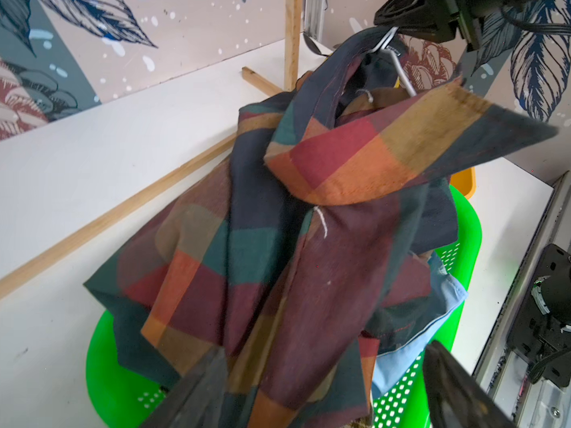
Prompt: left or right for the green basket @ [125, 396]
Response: Left, I think.

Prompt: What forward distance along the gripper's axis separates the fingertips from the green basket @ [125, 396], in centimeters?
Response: It's 5.8 cm.

